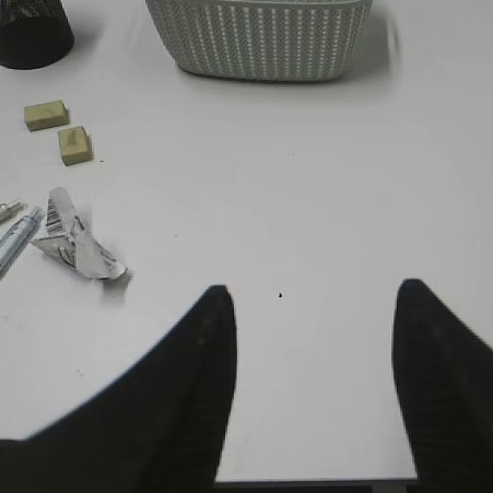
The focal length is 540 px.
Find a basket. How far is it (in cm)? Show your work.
Position in the image: (241, 23)
Opposite edges: (155, 25), (364, 25)
Span in the image = 364 - 155 = 209 px
Physical span: about 18.2 cm
Distance from the camera = focal length * physical span / span in the image = 540 * 18.2 / 209 = 47.0 cm
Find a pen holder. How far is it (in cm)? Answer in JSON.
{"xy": [18, 12], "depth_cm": 47.6}
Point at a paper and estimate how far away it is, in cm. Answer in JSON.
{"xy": [69, 244], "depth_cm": 37.6}
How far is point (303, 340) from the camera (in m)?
0.35
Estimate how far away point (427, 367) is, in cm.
9.4
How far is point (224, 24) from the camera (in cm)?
45.3
